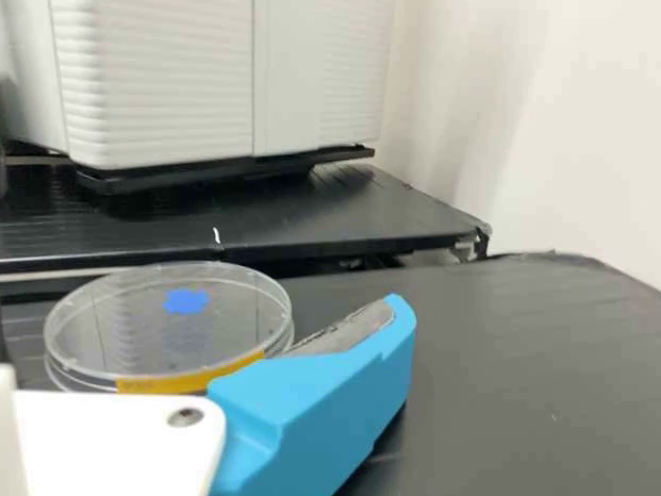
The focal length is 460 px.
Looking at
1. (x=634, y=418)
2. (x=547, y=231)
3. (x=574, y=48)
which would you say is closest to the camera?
(x=634, y=418)

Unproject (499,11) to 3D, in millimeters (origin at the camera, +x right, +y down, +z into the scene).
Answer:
(145, -203, 399)

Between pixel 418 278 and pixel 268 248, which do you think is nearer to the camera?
pixel 418 278

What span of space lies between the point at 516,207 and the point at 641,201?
0.106 meters

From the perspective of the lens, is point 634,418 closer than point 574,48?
Yes

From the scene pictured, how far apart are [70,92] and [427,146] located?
344mm

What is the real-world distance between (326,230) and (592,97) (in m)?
0.212

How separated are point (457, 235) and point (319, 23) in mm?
217

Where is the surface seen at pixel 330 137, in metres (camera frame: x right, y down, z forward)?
(0.000, -0.108, 0.452)

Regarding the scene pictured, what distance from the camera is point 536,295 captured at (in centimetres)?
23.8

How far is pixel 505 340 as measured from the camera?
0.199 m

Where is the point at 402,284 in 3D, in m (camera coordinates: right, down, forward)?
(0.038, 0.019, 0.243)

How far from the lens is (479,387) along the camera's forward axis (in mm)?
169

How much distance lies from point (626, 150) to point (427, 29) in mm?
263

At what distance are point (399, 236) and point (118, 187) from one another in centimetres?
19.8

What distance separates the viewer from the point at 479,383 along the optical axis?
0.561 ft

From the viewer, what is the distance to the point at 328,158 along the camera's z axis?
46.6cm

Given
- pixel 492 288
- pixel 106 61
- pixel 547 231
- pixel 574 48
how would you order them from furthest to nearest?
pixel 547 231, pixel 574 48, pixel 106 61, pixel 492 288

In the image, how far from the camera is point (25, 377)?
16.4cm

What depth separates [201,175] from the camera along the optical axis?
368 mm

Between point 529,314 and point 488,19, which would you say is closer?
point 529,314

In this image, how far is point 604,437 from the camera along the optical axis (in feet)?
0.491

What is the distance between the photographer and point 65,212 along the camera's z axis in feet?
1.134
